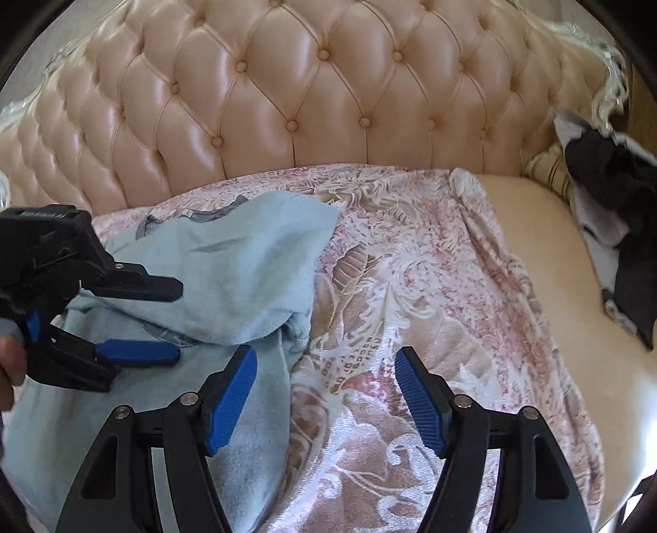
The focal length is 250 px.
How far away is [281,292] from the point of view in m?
0.152

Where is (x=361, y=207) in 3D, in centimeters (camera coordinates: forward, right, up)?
(27.2, 4.1, 8.3)

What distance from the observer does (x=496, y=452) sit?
0.311ft

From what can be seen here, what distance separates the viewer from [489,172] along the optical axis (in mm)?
440

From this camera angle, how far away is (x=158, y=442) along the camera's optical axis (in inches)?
2.16

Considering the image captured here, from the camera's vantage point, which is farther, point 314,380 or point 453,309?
point 453,309

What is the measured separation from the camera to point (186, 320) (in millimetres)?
149

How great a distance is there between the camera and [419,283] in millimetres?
188

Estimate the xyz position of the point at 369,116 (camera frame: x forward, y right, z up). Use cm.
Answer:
(37.6, 8.0, 29.6)

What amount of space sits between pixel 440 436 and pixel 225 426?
2.71 inches

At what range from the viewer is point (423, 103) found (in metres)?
0.352

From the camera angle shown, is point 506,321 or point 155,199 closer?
point 506,321

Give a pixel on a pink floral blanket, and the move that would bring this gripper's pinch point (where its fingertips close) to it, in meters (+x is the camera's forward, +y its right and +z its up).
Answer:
(431, 295), offset (0.048, 0.079, 0.026)

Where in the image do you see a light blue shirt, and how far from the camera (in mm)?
(230, 267), 168 mm

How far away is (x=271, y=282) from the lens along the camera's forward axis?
0.161 meters

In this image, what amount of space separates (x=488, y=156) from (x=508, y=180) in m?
0.073

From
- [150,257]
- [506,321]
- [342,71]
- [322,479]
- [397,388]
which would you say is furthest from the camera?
[342,71]

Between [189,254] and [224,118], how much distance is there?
1.042 feet

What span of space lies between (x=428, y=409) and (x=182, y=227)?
23.7 cm
